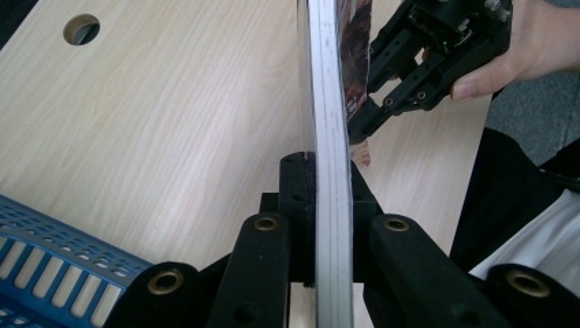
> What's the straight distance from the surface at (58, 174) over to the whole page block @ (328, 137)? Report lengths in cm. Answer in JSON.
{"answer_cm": 38.8}
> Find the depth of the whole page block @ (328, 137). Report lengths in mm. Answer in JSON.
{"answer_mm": 68}
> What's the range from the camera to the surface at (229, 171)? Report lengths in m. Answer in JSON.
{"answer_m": 0.333}
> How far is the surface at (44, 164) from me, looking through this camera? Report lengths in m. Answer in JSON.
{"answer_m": 0.344}
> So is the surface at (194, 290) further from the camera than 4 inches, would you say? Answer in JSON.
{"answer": false}
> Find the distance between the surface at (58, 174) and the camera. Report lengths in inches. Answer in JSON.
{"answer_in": 13.4}
